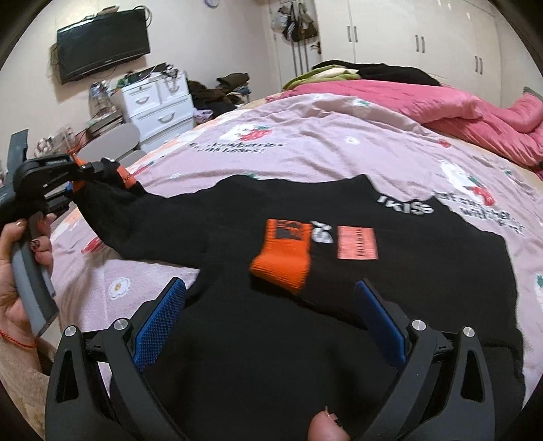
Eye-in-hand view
- deeper object, the small black sweatshirt near x=390, y=264 vs the pink strawberry-print cover near x=305, y=149: the pink strawberry-print cover
- which farther the point at x=274, y=317 or the point at x=400, y=317: the point at x=274, y=317
- depth reading for the point at x=401, y=374: 41 mm
- Distance (the pink strawberry-print cover near x=305, y=149, the point at x=400, y=317): 384 mm
- the point at x=256, y=97 depth value: 2592 mm
- closer to camera (the point at x=181, y=57 vs the point at x=142, y=153): the point at x=142, y=153
- the point at x=207, y=65 depth estimate: 1696 mm
